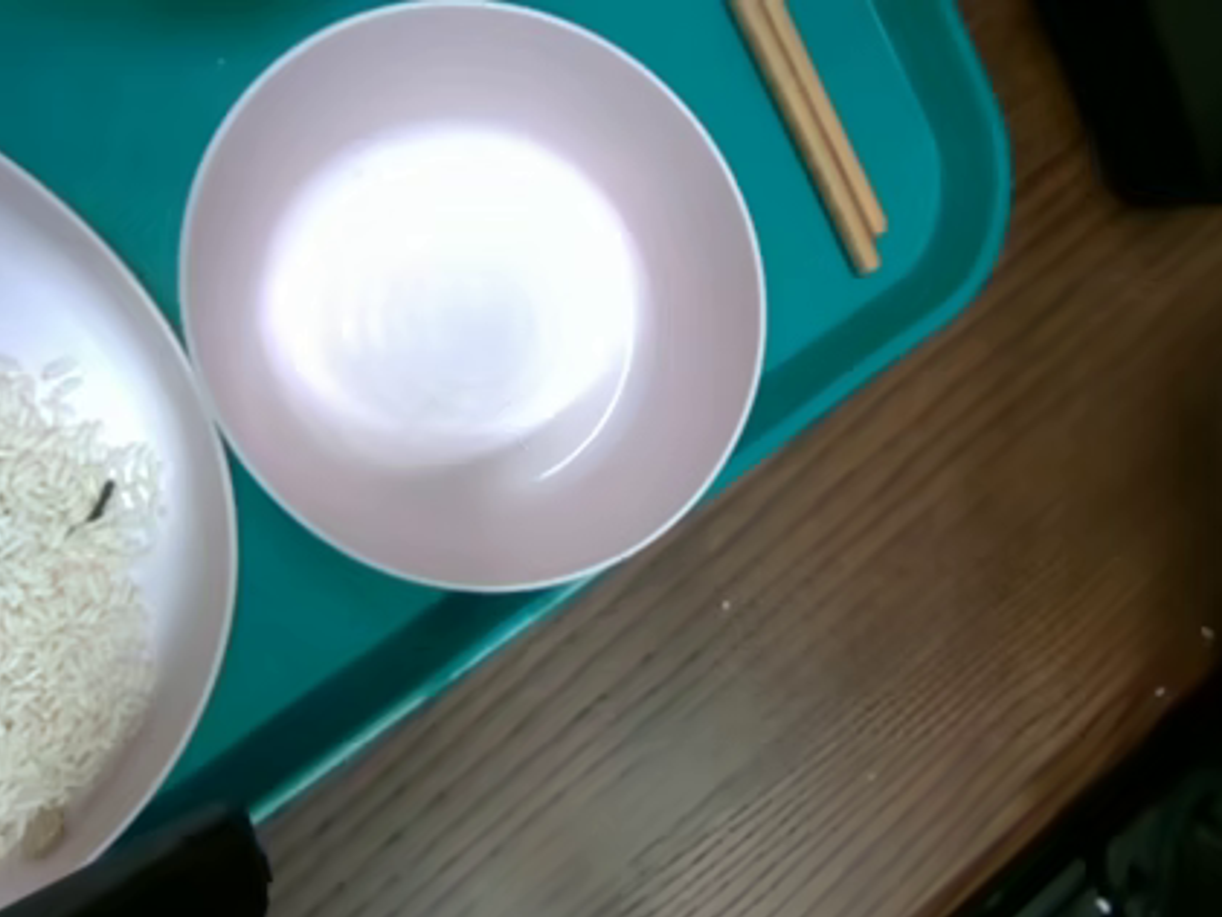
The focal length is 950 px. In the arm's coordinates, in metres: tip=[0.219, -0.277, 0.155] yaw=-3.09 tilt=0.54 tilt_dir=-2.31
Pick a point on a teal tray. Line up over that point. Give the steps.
Teal tray: pixel (97, 85)
Where the gripper would land: (470, 610)
Gap right in the image ≈ -0.077 m
Gap up in the image ≈ 0.119 m
Image right, in the arm's axes = (cos(yaw), sin(yaw)) = (cos(-3.09), sin(-3.09)) = (-0.999, -0.052)
Image up, in the arm's axes = (-sin(yaw), cos(yaw)) = (0.052, -0.999)
Move = gap right · image right + gap up · image up = -0.077 · (-0.999, -0.052) + 0.119 · (0.052, -0.999) = (0.083, -0.115) m
Target = tip + move = (0.219, -0.277) + (0.083, -0.115) = (0.302, -0.392) m
Length of the move = √(0.083² + (-0.115)²) = 0.142 m
Lined up to begin with (within 0.02 m)? 0.142 ≥ 0.02, so no
